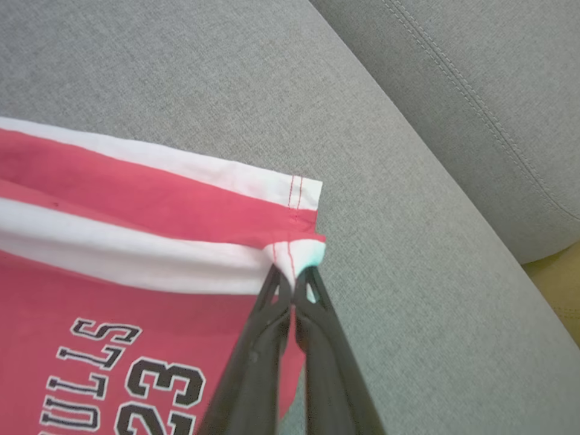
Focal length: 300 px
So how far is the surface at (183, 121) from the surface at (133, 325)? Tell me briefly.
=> Straight line: 4.5 inches.
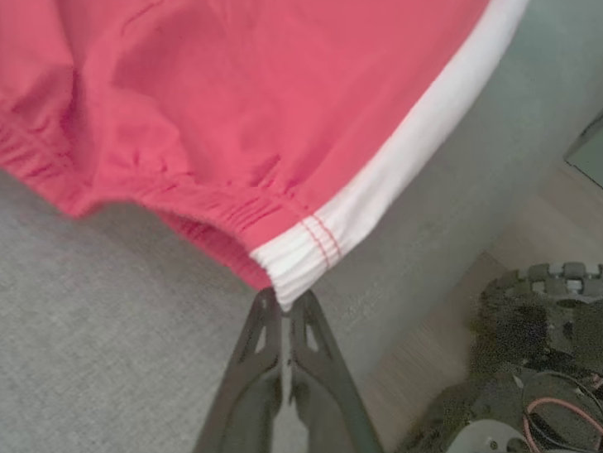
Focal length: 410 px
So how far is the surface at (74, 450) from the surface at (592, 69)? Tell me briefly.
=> Straight line: 16.3 inches.
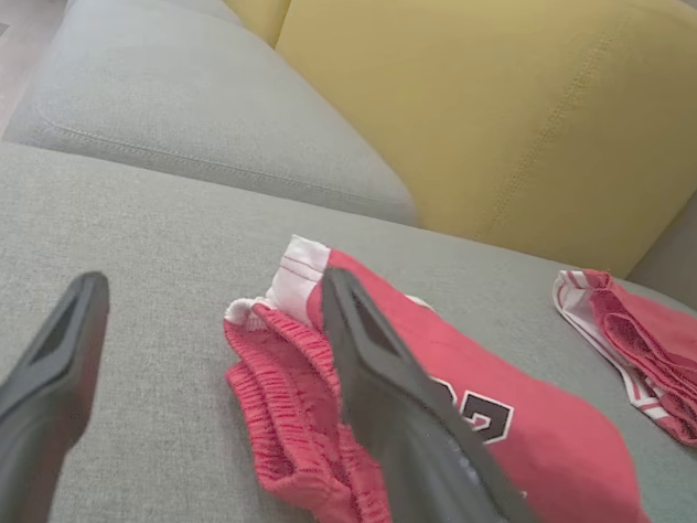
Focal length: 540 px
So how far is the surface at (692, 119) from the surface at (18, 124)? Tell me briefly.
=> Straight line: 32.9 inches.
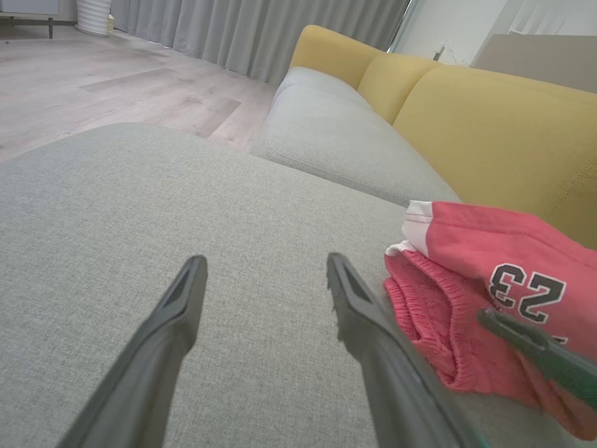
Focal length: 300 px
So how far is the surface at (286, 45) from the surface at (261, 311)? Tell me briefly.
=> Straight line: 148.8 inches.
